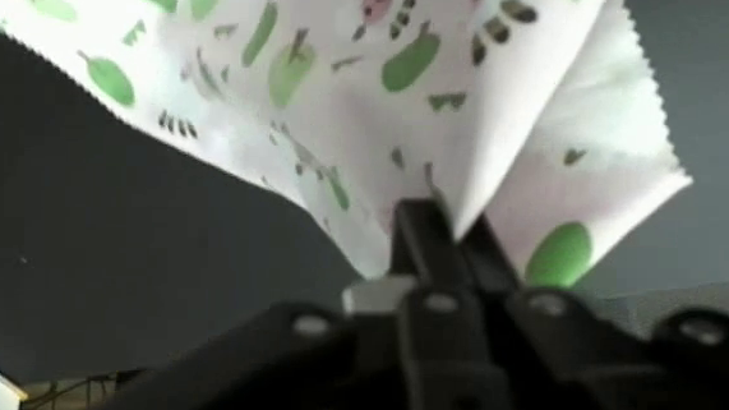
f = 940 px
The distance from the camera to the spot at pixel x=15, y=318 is 0.463 metres.
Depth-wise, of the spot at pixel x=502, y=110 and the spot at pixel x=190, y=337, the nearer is the spot at pixel x=502, y=110.
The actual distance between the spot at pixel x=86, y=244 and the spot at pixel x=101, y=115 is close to 0.095 metres.
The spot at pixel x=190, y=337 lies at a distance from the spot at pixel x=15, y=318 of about 0.090 metres.
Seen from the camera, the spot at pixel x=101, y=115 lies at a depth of 0.327 metres.
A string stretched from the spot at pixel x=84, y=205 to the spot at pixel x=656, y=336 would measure 0.293 metres.
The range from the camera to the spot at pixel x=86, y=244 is 0.404 metres.
